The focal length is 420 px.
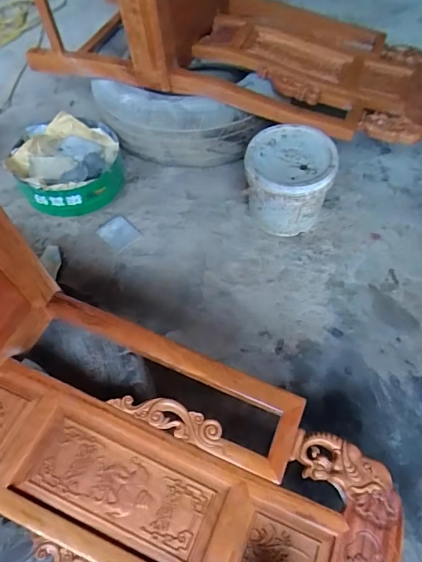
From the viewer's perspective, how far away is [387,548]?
529 mm

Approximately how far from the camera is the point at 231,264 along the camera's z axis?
93.2 cm

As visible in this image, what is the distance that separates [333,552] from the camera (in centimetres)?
52.6

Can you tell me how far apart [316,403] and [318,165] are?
463 mm

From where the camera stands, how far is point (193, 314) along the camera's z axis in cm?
87.0

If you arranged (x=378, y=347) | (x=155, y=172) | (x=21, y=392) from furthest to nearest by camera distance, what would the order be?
(x=155, y=172), (x=378, y=347), (x=21, y=392)

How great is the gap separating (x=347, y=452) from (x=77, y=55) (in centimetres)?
103.9

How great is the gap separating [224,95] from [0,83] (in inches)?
34.81

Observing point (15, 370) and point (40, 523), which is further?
point (15, 370)

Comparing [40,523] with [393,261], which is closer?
[40,523]

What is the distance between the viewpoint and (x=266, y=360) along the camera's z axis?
810 mm

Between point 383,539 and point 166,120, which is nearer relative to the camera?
point 383,539

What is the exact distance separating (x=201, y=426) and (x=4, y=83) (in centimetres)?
134.2

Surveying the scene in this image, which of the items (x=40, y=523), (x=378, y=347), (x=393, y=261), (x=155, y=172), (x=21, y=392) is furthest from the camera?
(x=155, y=172)

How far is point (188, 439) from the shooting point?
59.3cm

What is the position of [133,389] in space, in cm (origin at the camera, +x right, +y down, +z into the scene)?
(-11.9, 16.6, 64.1)

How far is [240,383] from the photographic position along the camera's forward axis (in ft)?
2.09

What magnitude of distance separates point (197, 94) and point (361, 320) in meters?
0.61

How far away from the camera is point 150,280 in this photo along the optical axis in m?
0.92

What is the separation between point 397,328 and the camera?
0.81m

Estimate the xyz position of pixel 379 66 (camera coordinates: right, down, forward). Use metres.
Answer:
(0.392, -0.500, 0.980)

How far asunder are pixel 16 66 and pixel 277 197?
3.540ft

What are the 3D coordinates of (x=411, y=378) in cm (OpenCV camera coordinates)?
(36.4, 17.7, 76.0)
